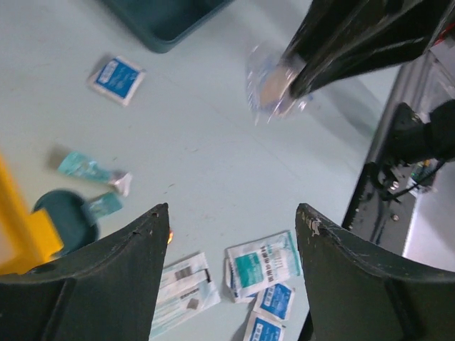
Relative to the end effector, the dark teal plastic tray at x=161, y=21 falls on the left.
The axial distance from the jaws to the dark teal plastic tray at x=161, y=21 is 32 cm.
